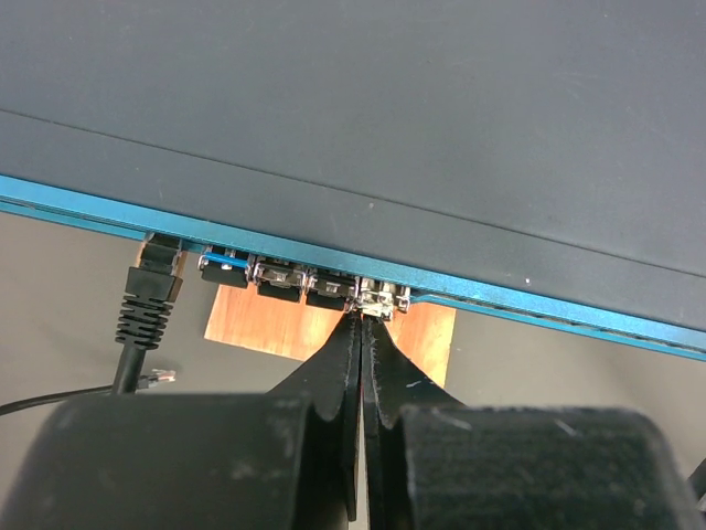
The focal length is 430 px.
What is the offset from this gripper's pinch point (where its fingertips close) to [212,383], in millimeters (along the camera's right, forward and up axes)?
(-128, 224, -83)

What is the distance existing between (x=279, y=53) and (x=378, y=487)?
4.21 inches

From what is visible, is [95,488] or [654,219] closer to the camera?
[95,488]

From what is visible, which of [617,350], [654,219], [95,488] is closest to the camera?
[95,488]

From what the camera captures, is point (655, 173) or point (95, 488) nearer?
point (95, 488)

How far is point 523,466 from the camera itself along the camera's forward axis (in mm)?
31

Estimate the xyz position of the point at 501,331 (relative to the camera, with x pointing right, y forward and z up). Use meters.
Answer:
(0.145, 0.438, -0.067)

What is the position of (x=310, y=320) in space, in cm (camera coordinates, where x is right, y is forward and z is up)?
(-4.4, 39.3, -5.0)

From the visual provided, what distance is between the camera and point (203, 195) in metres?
0.107

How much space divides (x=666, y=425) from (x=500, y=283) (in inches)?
18.75

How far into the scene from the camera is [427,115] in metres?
0.119

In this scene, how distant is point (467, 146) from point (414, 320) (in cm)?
30.6

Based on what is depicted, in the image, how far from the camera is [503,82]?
12.5 centimetres

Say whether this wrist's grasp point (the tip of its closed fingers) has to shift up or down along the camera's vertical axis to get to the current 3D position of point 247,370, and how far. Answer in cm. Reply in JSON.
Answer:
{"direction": "down", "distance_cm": 7.4}

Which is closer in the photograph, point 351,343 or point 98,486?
point 98,486

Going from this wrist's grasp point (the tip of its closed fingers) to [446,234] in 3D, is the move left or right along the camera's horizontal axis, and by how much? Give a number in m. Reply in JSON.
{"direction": "right", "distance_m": 0.022}

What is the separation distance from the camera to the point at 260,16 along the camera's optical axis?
0.381 feet

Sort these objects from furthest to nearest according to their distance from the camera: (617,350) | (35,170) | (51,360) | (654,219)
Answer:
1. (617,350)
2. (51,360)
3. (654,219)
4. (35,170)

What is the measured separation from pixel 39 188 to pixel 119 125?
24 mm

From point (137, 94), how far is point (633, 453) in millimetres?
122

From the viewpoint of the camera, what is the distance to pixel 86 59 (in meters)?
0.107

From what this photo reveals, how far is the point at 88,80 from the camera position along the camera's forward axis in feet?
0.349

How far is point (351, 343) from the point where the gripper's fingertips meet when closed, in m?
0.038

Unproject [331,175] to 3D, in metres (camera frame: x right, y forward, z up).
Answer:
(-0.007, 0.112, 0.024)

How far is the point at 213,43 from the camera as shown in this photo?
0.113 meters

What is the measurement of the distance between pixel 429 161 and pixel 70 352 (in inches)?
14.50

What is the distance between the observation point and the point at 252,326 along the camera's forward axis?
382 millimetres
